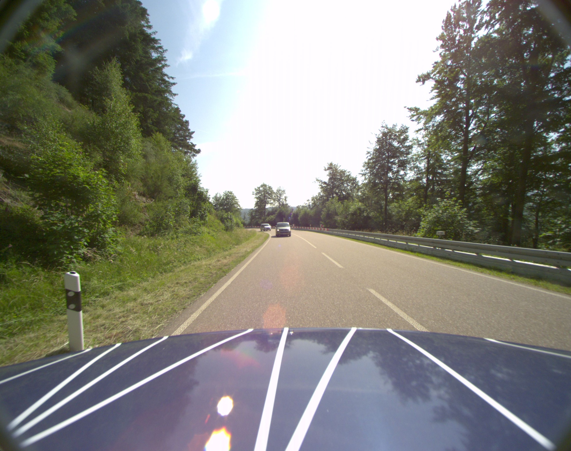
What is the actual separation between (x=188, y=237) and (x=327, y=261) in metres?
8.07

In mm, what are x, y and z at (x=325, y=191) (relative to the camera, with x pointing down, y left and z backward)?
(-10156, -10840, -55423)

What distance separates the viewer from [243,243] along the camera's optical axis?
19176 millimetres

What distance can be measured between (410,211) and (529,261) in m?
38.1

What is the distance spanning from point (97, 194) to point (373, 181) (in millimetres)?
37378

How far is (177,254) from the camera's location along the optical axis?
336 inches

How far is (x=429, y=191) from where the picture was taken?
35890 mm

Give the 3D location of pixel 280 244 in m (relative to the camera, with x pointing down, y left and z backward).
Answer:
(1.41, 0.53, -16.89)

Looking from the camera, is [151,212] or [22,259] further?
[151,212]

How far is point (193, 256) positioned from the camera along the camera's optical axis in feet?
30.3

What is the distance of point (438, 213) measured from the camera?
11.2 m

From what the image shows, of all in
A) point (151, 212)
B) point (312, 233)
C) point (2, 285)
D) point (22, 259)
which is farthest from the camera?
point (312, 233)

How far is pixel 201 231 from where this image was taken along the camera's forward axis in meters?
13.8

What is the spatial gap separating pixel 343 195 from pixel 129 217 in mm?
54033

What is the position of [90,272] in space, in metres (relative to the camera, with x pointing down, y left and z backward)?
(1.23, 5.47, -5.58)

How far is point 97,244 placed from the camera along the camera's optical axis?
6585 mm

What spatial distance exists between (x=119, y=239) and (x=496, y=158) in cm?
3584

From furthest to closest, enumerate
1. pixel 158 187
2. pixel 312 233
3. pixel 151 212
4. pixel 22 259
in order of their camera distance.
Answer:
pixel 312 233, pixel 158 187, pixel 151 212, pixel 22 259

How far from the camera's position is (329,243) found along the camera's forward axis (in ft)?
53.5

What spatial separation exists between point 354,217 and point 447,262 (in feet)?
58.6

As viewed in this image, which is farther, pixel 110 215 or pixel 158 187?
pixel 158 187

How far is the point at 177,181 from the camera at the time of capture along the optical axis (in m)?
15.5

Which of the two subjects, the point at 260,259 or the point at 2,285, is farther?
the point at 260,259
